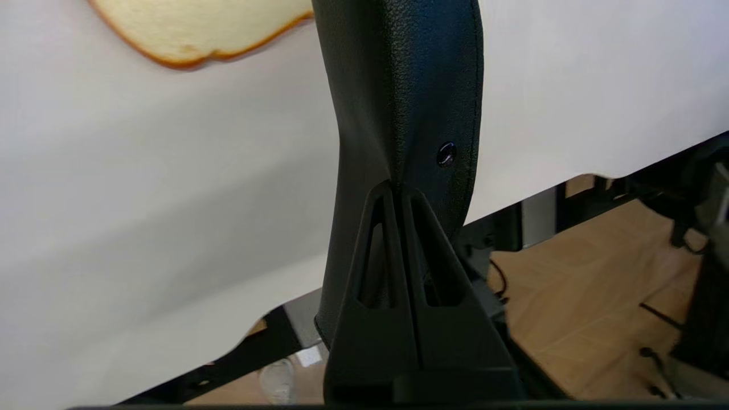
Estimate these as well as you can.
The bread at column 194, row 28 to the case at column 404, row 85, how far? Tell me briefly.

Estimated: 14.4 cm.

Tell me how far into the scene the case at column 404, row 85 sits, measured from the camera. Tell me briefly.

Approximately 10.3 cm.

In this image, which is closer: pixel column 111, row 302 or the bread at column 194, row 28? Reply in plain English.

The bread at column 194, row 28, by the look of it.

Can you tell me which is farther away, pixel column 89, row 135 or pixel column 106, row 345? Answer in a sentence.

I think pixel column 106, row 345.

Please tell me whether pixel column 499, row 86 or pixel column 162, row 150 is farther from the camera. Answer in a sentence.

Pixel column 499, row 86 is farther.

